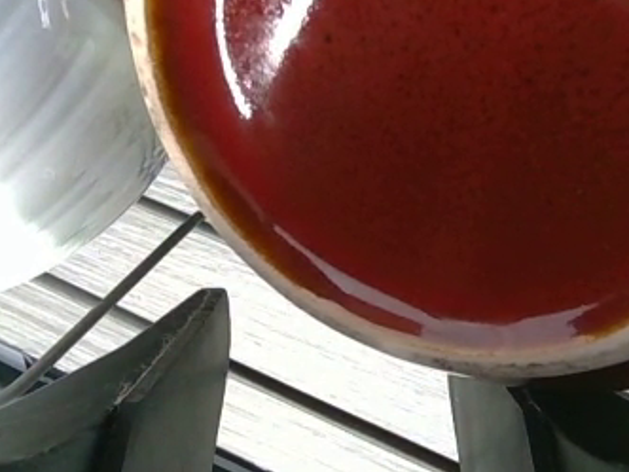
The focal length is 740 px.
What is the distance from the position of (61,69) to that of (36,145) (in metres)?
0.010

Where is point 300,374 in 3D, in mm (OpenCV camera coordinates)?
(-4, 42, 228)

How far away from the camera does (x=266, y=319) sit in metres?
0.221

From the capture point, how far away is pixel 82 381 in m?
0.094

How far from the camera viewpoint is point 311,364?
22.3 centimetres

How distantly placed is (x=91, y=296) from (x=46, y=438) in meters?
0.197

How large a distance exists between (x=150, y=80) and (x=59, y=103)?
0.015 m

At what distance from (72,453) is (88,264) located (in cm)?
19.2

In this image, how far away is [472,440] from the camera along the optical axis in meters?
0.118

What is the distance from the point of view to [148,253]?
0.232m

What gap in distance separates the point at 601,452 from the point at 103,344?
23.3 centimetres

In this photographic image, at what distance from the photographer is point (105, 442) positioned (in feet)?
0.253

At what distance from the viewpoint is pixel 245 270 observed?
8.44 inches

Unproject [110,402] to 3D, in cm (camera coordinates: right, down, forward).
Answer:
(-2.3, 1.9, 8.6)

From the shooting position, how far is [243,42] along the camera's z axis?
9.0 cm

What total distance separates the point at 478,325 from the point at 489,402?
0.020m

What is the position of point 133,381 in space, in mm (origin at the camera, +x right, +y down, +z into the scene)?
(-22, 18, 93)

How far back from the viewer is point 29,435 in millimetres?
74
